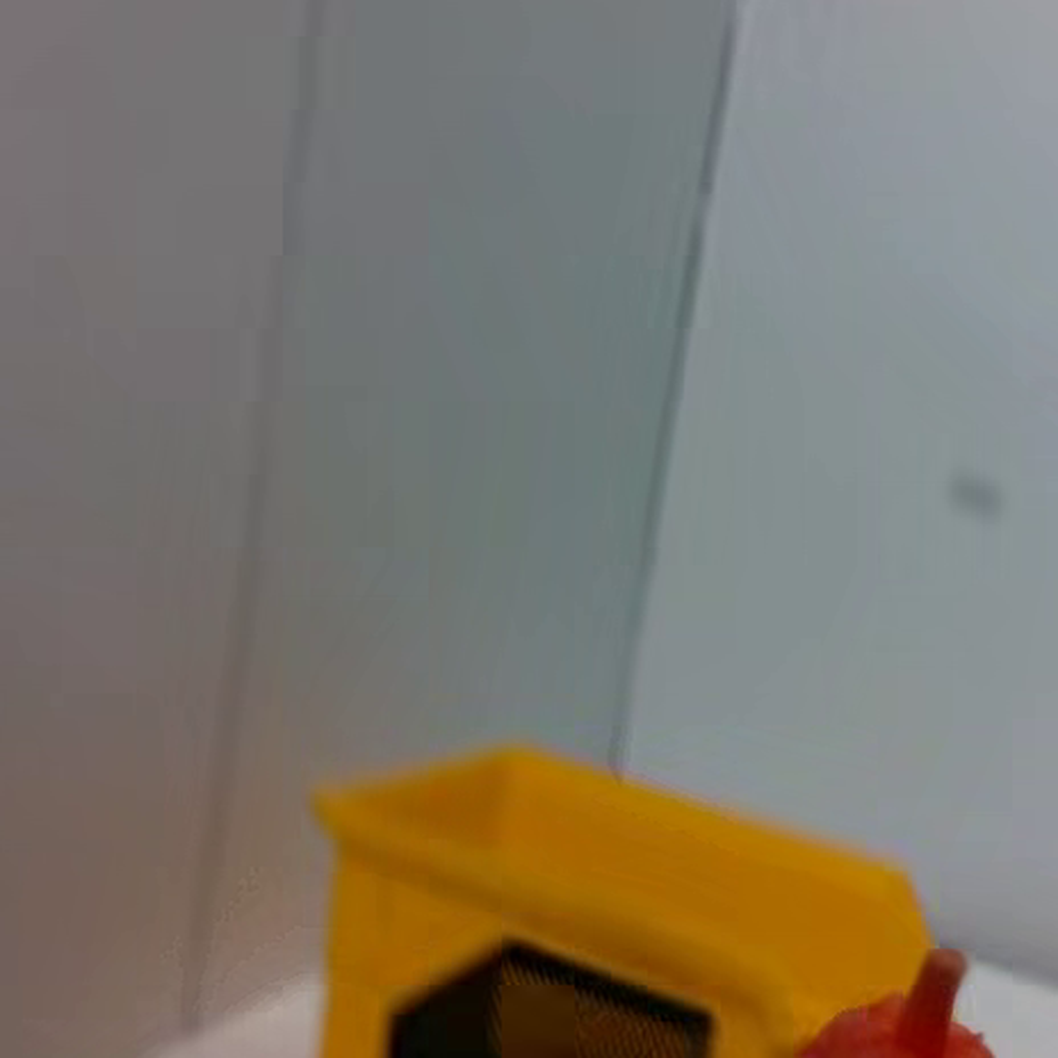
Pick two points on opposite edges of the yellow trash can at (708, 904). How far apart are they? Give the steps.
True span ~ 21.9 cm
Edge pixels: (334, 904), (917, 904)
Span in pixels = 917 - 334 = 583 px
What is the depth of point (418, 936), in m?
0.488
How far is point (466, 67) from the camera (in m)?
0.615
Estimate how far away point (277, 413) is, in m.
0.540
